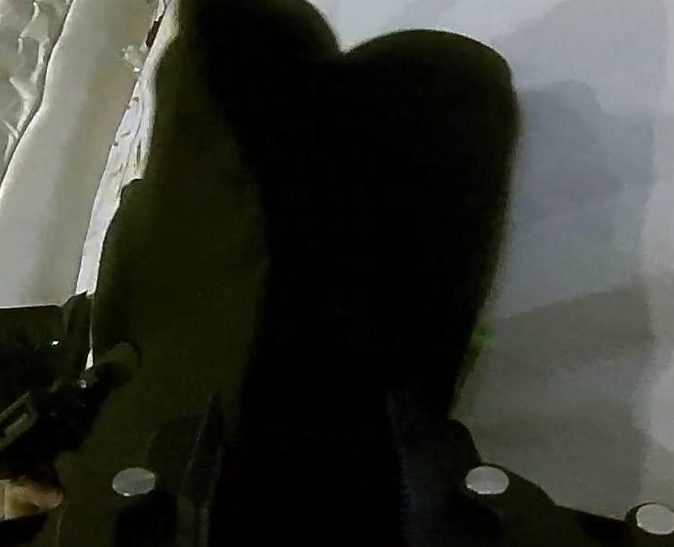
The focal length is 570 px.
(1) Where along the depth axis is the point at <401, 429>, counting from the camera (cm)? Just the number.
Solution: 9.6
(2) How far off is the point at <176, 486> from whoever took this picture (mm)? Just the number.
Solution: 80
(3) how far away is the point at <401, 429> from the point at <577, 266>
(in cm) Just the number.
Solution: 5.6
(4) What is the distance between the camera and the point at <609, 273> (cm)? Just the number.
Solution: 11.1
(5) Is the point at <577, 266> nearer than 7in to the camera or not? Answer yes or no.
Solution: Yes
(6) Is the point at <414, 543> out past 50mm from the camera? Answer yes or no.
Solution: Yes
